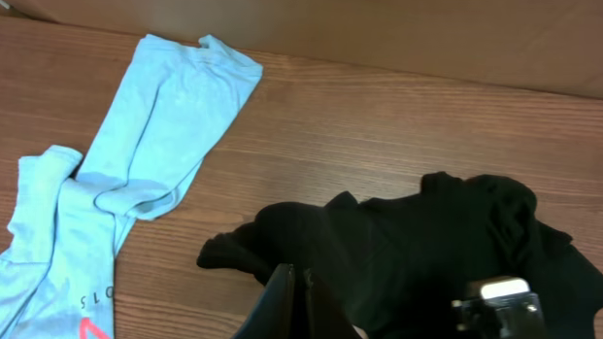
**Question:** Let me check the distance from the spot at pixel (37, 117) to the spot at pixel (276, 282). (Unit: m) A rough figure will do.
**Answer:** Around 0.55 m

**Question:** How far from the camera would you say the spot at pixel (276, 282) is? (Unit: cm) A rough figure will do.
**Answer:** Around 8 cm

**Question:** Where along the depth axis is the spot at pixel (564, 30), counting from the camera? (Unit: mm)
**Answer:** Around 353 mm

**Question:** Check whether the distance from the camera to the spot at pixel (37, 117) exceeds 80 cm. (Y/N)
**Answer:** N

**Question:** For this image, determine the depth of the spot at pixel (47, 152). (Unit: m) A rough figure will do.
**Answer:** Around 0.43 m

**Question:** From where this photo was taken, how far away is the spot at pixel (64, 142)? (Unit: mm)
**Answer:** Around 450 mm

